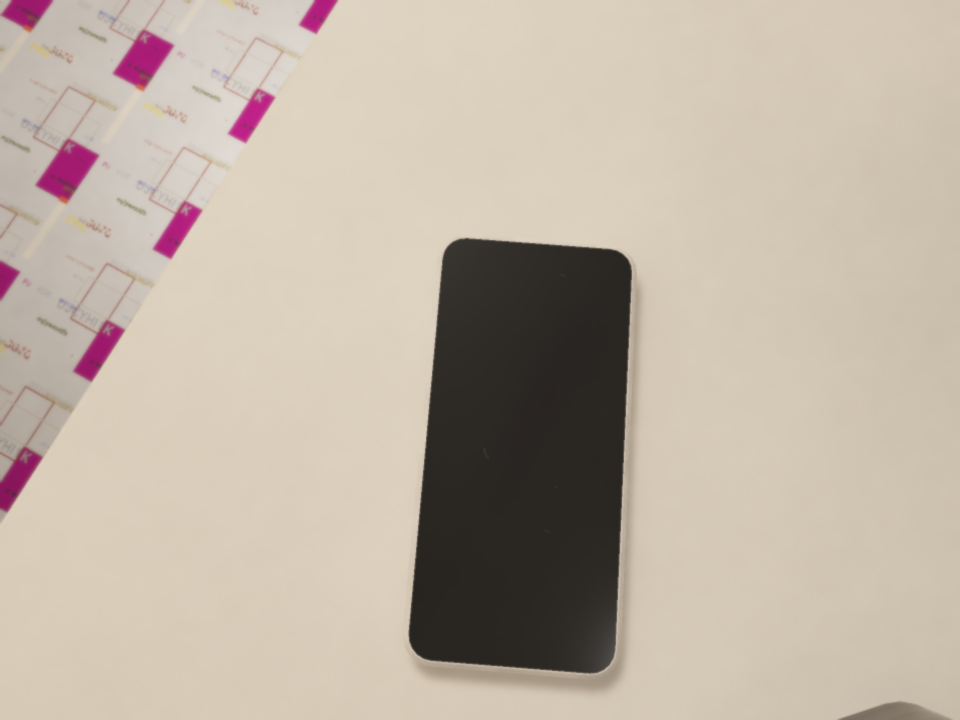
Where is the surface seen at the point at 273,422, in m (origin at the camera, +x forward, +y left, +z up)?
(0.283, 0.071, -0.022)

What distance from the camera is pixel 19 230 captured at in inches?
39.17

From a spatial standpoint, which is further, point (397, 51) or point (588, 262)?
point (397, 51)

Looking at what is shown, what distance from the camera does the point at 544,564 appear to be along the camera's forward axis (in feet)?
0.874

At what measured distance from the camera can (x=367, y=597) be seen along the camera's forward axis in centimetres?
27.2

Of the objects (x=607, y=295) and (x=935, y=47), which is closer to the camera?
(x=607, y=295)

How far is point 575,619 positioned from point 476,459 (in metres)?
0.060

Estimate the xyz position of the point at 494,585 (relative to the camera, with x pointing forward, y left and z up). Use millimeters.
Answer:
(265, -5, -73)

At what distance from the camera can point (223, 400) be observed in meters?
0.285

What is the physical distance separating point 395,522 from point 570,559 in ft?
0.195

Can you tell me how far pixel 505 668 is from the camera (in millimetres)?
260

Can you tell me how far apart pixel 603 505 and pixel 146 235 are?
0.872 m

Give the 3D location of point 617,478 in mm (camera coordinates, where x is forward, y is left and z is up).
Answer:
(272, -45, -39)

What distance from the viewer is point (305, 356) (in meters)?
0.288

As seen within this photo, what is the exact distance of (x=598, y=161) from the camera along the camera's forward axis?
0.302 metres

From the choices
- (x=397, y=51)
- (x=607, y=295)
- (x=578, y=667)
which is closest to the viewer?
(x=578, y=667)

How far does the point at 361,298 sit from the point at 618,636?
14.3 centimetres

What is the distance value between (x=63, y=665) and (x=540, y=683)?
15.5 cm

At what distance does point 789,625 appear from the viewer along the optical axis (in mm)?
271

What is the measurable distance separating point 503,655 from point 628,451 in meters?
0.077

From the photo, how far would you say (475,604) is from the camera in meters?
0.264

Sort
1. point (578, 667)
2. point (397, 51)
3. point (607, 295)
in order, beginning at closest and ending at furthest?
point (578, 667)
point (607, 295)
point (397, 51)
